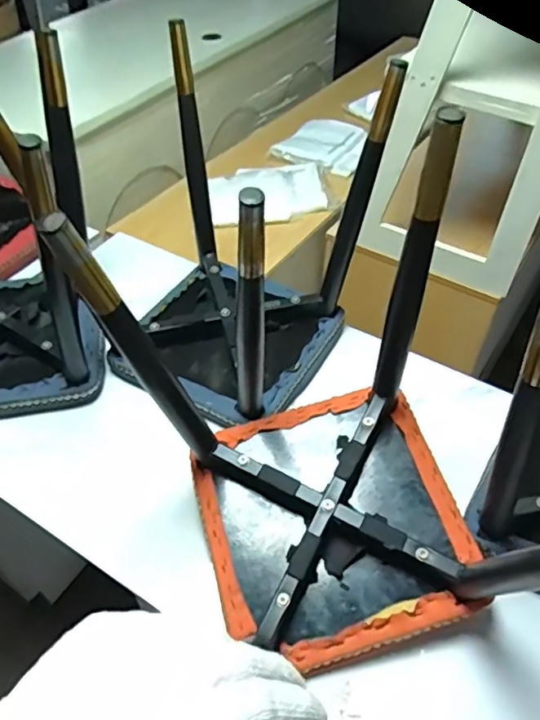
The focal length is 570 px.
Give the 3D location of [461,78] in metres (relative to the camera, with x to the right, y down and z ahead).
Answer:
(0.312, -0.458, 0.929)

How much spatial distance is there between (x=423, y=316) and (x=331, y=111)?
80.8 centimetres

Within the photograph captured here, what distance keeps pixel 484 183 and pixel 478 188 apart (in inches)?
0.83

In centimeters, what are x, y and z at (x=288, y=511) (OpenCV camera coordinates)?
(2.2, 18.4, 69.5)

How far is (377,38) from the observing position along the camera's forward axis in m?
1.917

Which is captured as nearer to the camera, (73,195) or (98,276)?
(98,276)

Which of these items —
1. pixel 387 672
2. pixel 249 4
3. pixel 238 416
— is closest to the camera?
pixel 387 672

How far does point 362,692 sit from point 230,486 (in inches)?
10.59

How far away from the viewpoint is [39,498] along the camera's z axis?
0.978 metres

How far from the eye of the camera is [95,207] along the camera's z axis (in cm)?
133.5

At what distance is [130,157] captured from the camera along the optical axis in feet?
4.372

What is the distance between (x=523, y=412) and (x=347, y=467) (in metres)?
0.228

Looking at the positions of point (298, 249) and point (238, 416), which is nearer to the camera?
point (238, 416)

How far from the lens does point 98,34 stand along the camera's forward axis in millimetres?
1811

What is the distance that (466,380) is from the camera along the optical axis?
35.62 inches

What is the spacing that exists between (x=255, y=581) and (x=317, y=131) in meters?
1.277

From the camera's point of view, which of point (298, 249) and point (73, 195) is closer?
point (73, 195)

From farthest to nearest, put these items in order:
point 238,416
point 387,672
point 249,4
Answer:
point 249,4 > point 238,416 > point 387,672

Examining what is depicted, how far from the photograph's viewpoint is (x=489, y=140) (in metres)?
1.384

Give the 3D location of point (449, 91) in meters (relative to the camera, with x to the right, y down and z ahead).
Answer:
(0.298, -0.444, 0.945)

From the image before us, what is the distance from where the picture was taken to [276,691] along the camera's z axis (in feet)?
0.845

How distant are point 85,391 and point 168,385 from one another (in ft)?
0.897

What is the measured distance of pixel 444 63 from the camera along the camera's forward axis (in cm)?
92.1
